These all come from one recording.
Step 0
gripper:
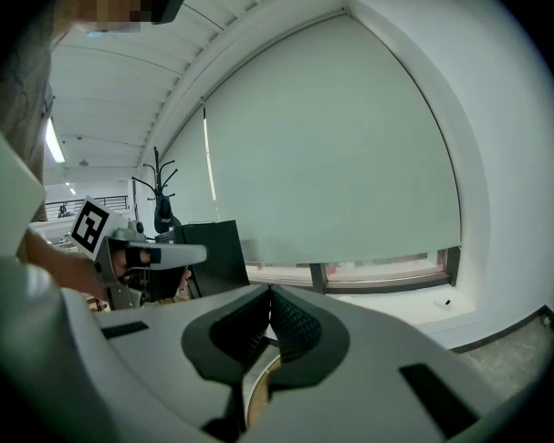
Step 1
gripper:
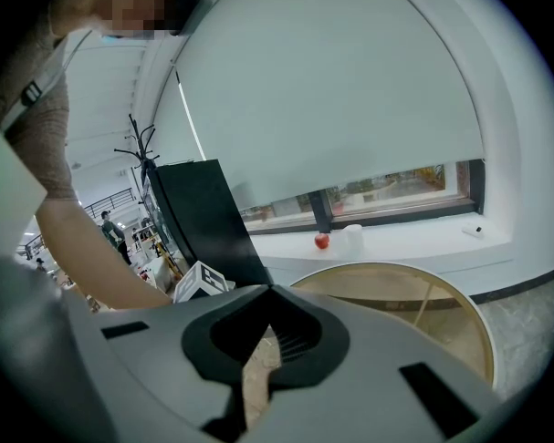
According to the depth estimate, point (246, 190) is 100 cm from the camera.
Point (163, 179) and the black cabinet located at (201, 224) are 27 cm apart.
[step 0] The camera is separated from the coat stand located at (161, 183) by 89 cm.
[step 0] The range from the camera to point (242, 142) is 101 cm.
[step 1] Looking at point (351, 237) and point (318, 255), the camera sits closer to point (351, 237).
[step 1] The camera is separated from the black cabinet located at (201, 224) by 62 cm.
